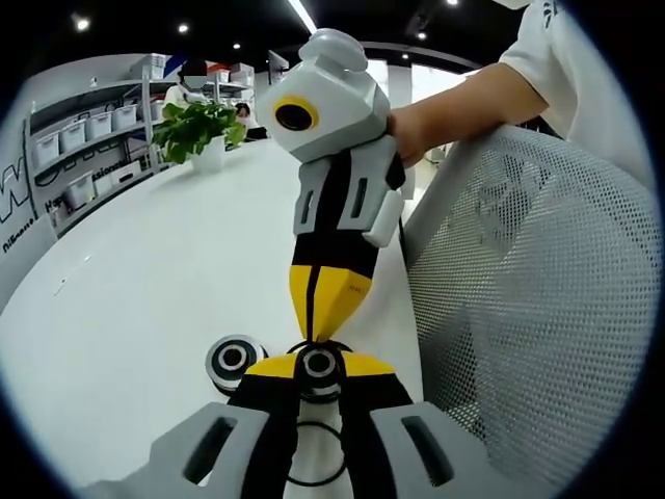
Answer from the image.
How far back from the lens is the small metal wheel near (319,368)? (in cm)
12.0
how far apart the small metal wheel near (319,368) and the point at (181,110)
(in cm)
93.3
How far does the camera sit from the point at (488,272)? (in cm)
15.2
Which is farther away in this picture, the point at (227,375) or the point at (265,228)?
point at (265,228)
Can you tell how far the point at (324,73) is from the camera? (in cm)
8.9
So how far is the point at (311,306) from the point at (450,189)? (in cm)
21.2
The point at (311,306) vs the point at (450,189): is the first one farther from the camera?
No.
